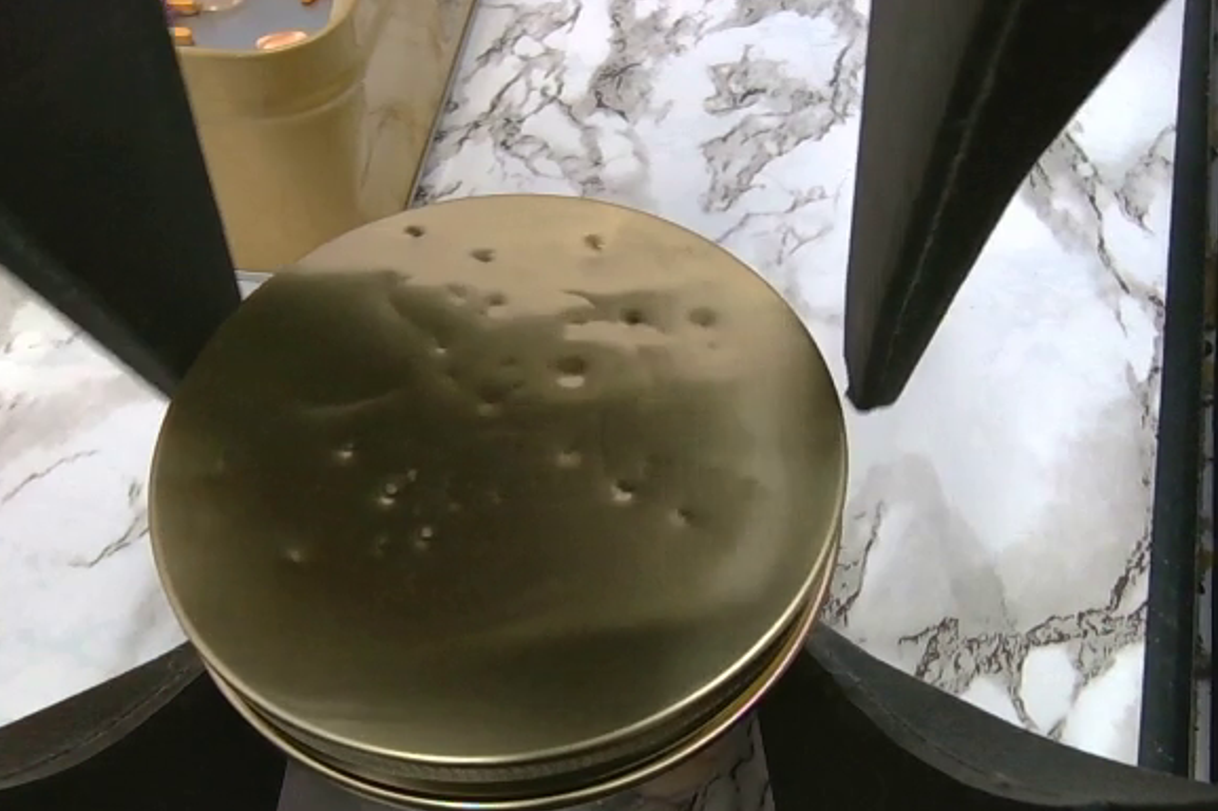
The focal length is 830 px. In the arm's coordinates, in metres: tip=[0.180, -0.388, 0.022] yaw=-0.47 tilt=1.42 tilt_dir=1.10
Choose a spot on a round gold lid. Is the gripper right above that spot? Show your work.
Round gold lid: pixel (501, 469)
Where the gripper would land: (533, 614)
Offset right in the picture: about -0.002 m
Offset up in the picture: about -0.009 m (as if seen from straight overhead; perspective puts the point's pixel above the landing spot)
Picture right, in the arm's axes = (cos(yaw), sin(yaw)) = (cos(-0.47), sin(-0.47)) = (0.892, -0.453)
Picture up, in the arm's axes = (-sin(yaw), cos(yaw)) = (0.453, 0.892)
Move = offset right * picture right + offset up * picture up = -0.002 * (0.892, -0.453) + (-0.009) * (0.453, 0.892) = (-0.006, -0.007) m
New position = tip + move = (0.180, -0.388) + (-0.006, -0.007) = (0.174, -0.395) m
Distance to move = sqrt((-0.006)^2 + (-0.007)^2) = 0.009 m
Lined up (within 0.02 m)? 0.009 < 0.02, so yes
